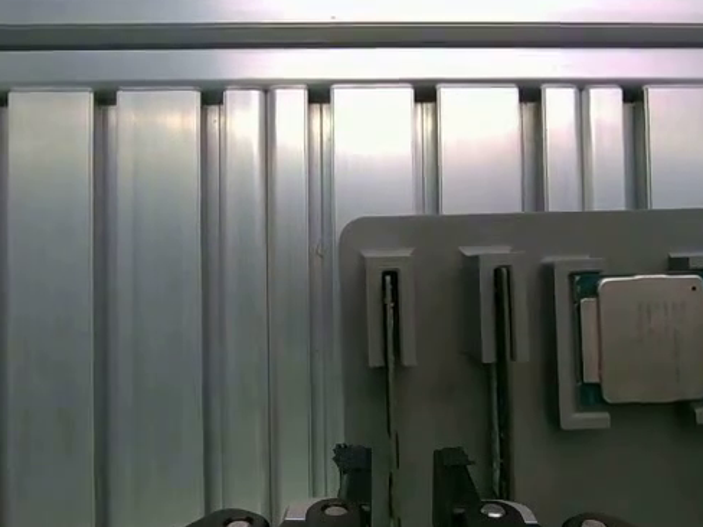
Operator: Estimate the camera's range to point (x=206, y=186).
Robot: roughly 215 mm
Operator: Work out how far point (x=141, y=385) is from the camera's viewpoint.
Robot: roughly 212 mm
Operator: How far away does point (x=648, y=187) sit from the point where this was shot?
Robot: roughly 208 mm
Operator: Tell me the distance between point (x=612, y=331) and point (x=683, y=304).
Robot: roughly 26 mm
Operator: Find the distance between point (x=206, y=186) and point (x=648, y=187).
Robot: roughly 167 mm
